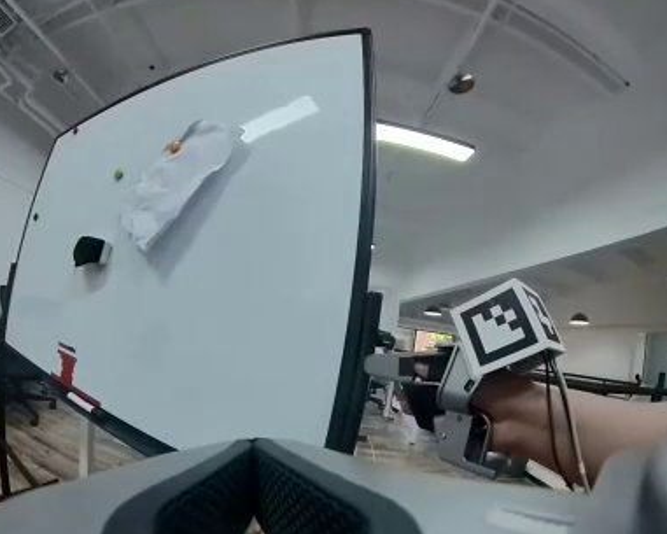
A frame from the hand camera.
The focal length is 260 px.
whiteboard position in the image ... column 223, row 274
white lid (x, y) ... white lid not visible
